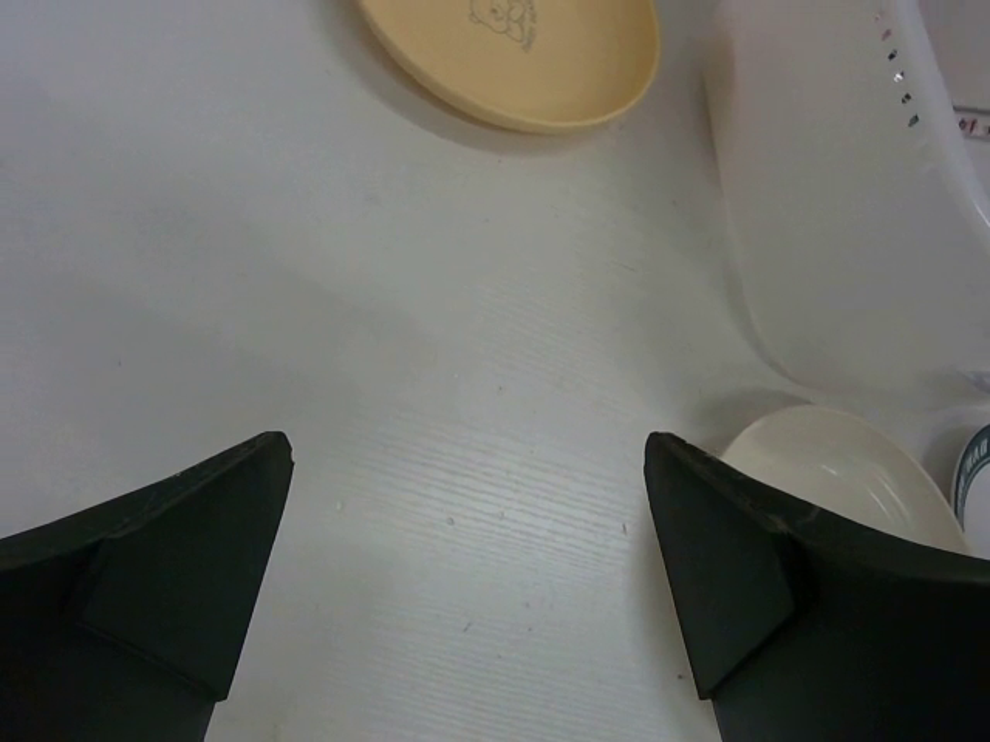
**Question:** If the cream plate at pixel x=820, y=455 were knocked straight sideways toward the closer of the photo's left and right edges, which edge would it head for, right or left?
**Answer:** right

**Question:** After spinning the image half a turn, is the cream plate at pixel x=820, y=455 on the right-hand side?
**Answer:** no

